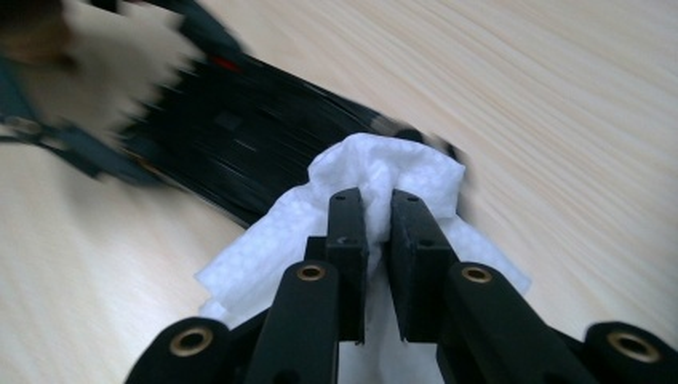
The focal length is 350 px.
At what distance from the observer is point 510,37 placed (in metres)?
0.226

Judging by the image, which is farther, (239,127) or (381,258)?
(239,127)

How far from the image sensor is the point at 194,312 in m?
0.134

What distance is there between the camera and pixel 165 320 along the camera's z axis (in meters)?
0.132

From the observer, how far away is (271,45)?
220 millimetres

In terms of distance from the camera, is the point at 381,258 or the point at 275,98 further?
the point at 275,98

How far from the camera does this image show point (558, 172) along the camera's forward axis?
0.170m

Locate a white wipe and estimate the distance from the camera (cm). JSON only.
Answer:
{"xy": [376, 172], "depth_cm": 9.0}

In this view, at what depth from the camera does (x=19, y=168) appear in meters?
0.168

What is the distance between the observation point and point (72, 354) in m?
0.125

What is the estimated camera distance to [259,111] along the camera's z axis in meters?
0.143

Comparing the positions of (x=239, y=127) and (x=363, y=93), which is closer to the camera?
(x=239, y=127)

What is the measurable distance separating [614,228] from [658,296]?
0.031 metres

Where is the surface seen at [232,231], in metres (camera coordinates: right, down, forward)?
(-0.046, 0.017, 0.152)

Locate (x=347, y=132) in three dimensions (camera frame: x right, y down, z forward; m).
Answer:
(0.004, -0.024, 0.138)

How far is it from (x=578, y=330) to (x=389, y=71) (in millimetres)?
159

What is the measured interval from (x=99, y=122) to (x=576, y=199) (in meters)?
0.244

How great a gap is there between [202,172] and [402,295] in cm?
9.2
